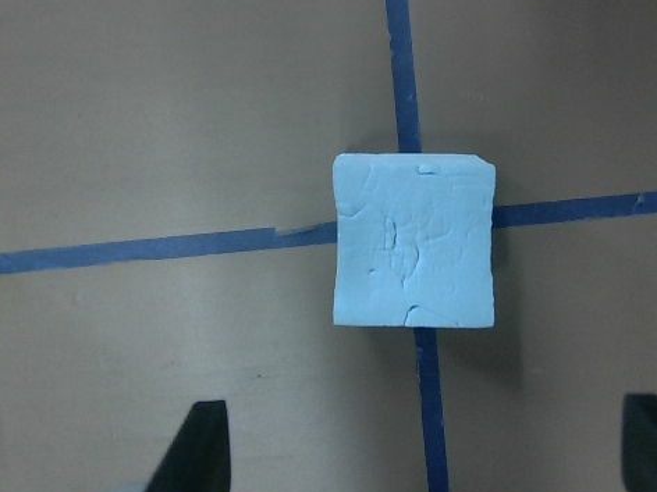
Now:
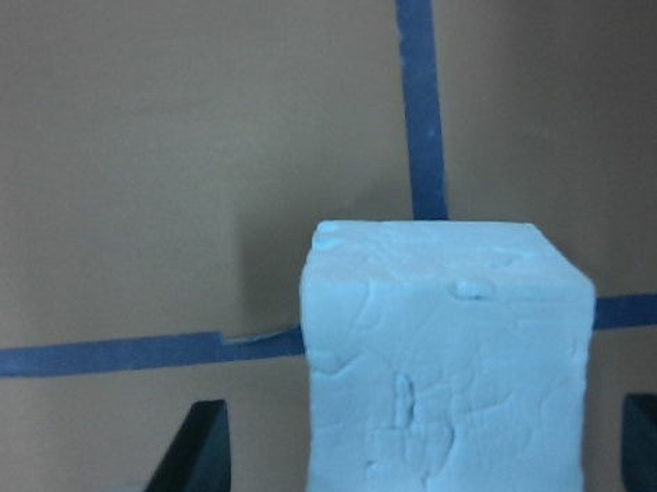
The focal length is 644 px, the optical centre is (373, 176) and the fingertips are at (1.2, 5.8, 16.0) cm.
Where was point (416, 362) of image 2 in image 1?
[397, 210]
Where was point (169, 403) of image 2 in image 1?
[238, 276]
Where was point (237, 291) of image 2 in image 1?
[286, 203]
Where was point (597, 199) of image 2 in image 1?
[517, 138]
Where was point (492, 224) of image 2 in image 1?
[448, 155]
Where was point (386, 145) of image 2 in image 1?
[381, 107]
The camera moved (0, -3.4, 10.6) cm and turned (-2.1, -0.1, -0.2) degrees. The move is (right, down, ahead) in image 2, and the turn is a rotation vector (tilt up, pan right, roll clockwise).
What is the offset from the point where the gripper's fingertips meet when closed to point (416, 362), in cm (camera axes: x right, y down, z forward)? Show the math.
In image 1: (397, 210)
Lens distortion: small
Corrected for the turn = (397, 210) rotated by (2.1, 0.1, 0.2) degrees = (398, 186)
Shift in y = 186 − 362 = -176 px
Pixels from centre = 186 − 176 = 10 px
Depth = (focal length × move down − pixels from centre × move ahead) ÷ shift = (644 × (-3.4) − 10 × 10.6) ÷ (-176) = (-2189.6 − 106) ÷ (-176) = -2295.6 ÷ (-176) = 13.0 cm
Right of the camera = (x − centre x) × depth ÷ focal length = (416 − 373) × 13.0 ÷ 644 = 0.9 cm
Down from the camera = (y − centre y) × depth ÷ focal length = (362 − 176) × 13.0 ÷ 644 = 3.8 cm
From the fingertips = (right, down, depth) − fingertips = (0.9, 3.8, 13.0) − (1.2, 5.8, 16.0) = (-0.3, -2.0, -3.0) cm
Between the fingers? no
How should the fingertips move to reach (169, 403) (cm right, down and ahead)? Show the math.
In image 1: (238, 276)
Lens distortion: small
Corrected for the turn = (238, 276) rotated by (2.1, 0.1, 0.2) degrees = (240, 251)
Shift in y = 251 − 403 = -152 px
Pixels from centre = 251 − 176 = 75 px
Depth = (focal length × move down − pixels from centre × move ahead) ÷ shift = (644 × (-3.4) − 75 × 10.6) ÷ (-152) = (-2189.6 − 795) ÷ (-152) = -2984.6 ÷ (-152) = 19.6 cm
Right of the camera = (x − centre x) × depth ÷ focal length = (169 − 373) × 19.6 ÷ 644 = -6.2 cm
Down from the camera = (y − centre y) × depth ÷ focal length = (403 − 176) × 19.6 ÷ 644 = 6.9 cm
From the fingertips = (right, down, depth) − fingertips = (-6.2, 6.9, 19.6) − (1.2, 5.8, 16.0) = (-7.4, 1.1, 3.6) cm
Between the fingers? no
